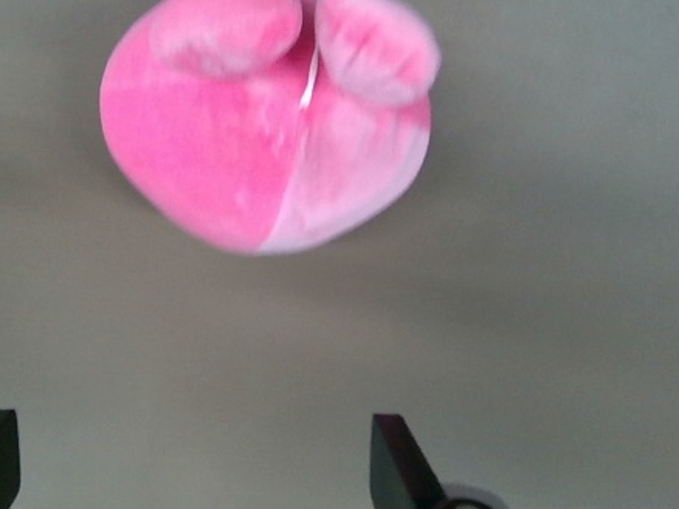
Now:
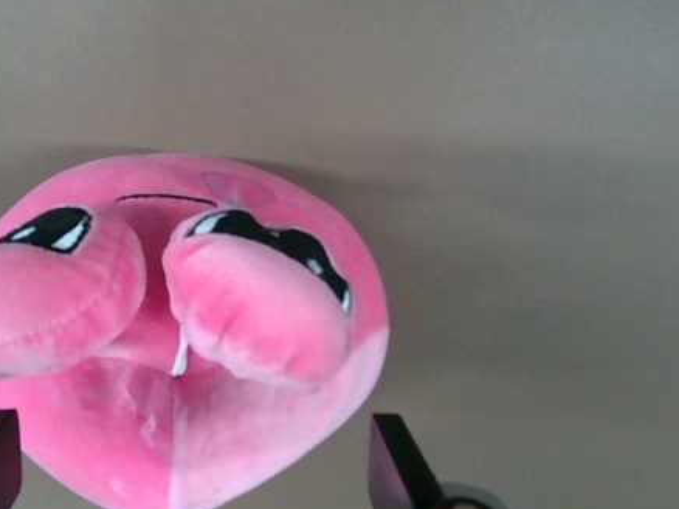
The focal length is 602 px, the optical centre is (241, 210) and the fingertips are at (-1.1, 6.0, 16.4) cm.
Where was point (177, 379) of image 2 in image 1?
[304, 107]
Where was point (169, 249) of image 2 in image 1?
out of view
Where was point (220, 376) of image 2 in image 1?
[333, 112]
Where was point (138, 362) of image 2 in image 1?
[276, 94]
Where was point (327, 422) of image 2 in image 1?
[387, 180]
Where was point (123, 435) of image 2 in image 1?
[257, 150]
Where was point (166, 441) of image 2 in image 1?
[288, 155]
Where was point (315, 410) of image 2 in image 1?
[383, 161]
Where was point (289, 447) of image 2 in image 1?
[359, 193]
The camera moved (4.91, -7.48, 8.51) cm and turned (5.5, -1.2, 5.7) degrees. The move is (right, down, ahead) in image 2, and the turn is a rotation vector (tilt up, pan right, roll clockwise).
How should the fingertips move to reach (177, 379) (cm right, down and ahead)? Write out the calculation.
In image 1: (304, 107)
Lens distortion: small
With the camera's turn undone = (304, 107) rotated by (-5.5, 1.2, -5.7) degrees = (308, 159)
Shift in y = 159 - 379 = -220 px
Pixels from centre = 159 - 210 = -51 px
Depth = (focal length * move down - pixels from centre * move ahead) / shift = (602 * (-7.48) - (-51) * 8.51) / (-220) = (-4502.96 - (-434.01)) / (-220) = -4068.95 / (-220) = 18.5 cm
Right of the camera = (x - centre x) * depth / focal length = (177 - 241) * 18.5 / 602 = -2.0 cm
Down from the camera = (y - centre y) * depth / focal length = (379 - 210) * 18.5 / 602 = 5.2 cm
From the fingertips = (right, down, depth) - fingertips = (-2.0, 5.2, 18.5) - (-1.1, 6.0, 16.4) = (-0.9, -0.8, 2.1) cm
Between the fingers? no
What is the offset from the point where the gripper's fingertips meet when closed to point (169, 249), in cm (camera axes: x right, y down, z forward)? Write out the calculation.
In image 1: out of view, so can't triangulate
Depth by eye: about 15.5 cm
Right of the camera = (x - centre x) * depth / focal length = (169 - 241) * 15.5 / 602 = -1.9 cm
Down from the camera = (y - centre y) * depth / focal length = (249 - 210) * 15.5 / 602 = 1.0 cm
From the fingertips = (right, down, depth) - fingertips = (-1.9, 1.0, 15.5) - (-1.1, 6.0, 16.4) = (-0.8, -5.0, -0.9) cm
Between the fingers? no
